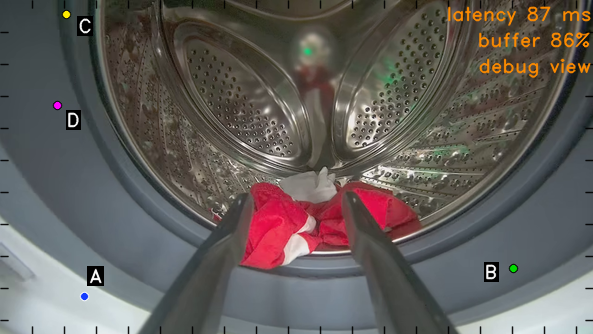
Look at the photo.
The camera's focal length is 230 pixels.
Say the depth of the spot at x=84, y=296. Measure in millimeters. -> 150
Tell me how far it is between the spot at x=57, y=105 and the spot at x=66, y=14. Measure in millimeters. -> 53
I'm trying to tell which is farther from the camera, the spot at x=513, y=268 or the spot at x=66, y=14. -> spot at x=513, y=268
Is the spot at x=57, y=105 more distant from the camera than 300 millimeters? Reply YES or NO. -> NO
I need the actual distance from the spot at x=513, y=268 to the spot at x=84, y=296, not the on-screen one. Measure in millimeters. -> 290
